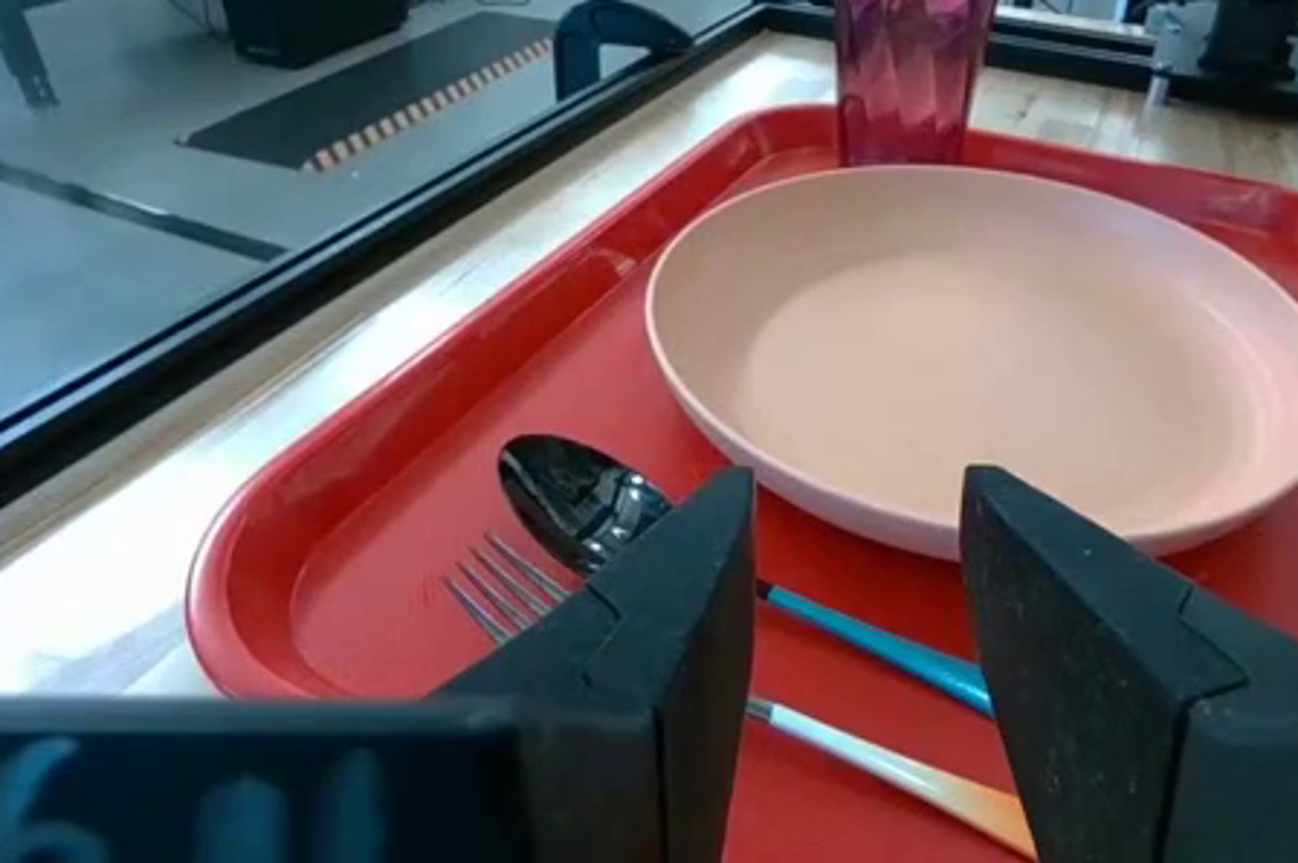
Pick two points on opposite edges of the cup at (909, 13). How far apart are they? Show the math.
Real size ≈ 7.3 cm
Edges: (838, 13), (992, 13)
Size in the image = 992 - 838 = 154 px
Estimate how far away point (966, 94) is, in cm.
47.2
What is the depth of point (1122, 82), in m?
0.682
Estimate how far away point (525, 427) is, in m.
0.339
